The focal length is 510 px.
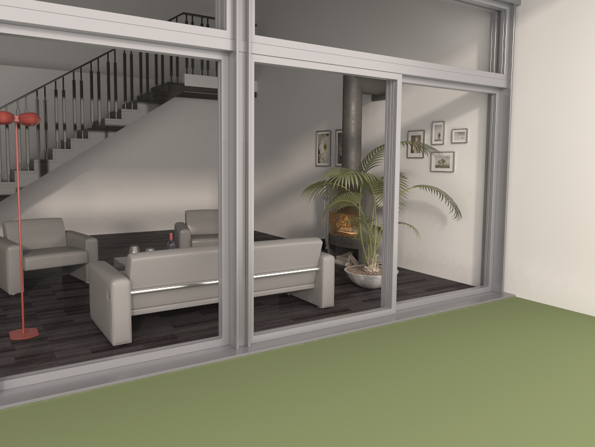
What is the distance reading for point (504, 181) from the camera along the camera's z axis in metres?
5.50

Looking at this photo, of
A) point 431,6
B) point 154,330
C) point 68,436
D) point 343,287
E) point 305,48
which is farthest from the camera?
point 431,6

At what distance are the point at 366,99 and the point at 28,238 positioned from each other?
4791 millimetres

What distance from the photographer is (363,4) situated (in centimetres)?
746

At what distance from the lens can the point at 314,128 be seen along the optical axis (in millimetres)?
8631

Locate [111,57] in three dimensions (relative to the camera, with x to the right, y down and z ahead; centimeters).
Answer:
(-384, -301, 1061)

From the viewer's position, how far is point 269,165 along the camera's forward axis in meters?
9.93

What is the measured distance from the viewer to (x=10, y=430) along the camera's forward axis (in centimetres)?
272

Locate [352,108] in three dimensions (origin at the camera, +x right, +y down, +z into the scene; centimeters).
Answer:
(73, -125, 681)

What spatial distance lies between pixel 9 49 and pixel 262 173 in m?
5.25

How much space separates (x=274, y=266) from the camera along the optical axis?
15.4 feet

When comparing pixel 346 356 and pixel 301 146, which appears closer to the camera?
pixel 346 356

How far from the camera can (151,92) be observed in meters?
9.18

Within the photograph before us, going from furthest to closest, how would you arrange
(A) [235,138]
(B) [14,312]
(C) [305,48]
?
(B) [14,312] → (C) [305,48] → (A) [235,138]

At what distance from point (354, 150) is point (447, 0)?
231 centimetres

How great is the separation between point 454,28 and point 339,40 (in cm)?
225

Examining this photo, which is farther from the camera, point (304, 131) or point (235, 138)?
point (304, 131)

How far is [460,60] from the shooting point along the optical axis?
19.9 ft

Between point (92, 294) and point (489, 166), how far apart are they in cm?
419

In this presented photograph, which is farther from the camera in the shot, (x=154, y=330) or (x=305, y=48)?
(x=154, y=330)

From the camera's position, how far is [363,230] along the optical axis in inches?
231

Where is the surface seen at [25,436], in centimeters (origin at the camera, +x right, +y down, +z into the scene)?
(-141, 121, 267)

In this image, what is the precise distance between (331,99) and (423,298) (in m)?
4.08
